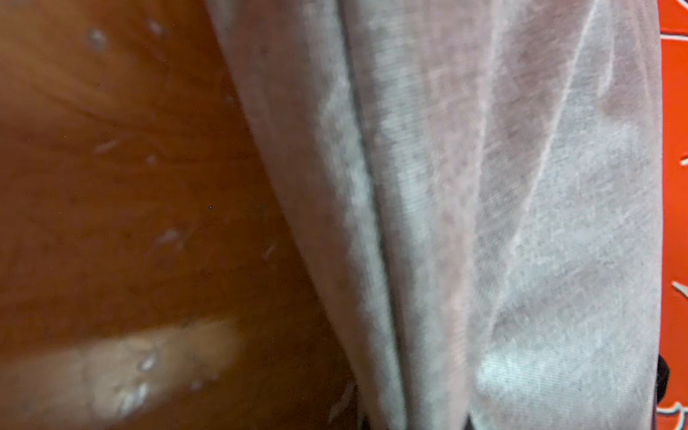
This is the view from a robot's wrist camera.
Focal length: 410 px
range to the spot at (207, 384) (millimeters) ... 89
range to the spot at (135, 176) (millimeters) ... 72
range to the spot at (440, 365) (millimeters) ... 71
range to the spot at (145, 130) (millimeters) ... 72
range to the spot at (70, 308) (millimeters) ... 70
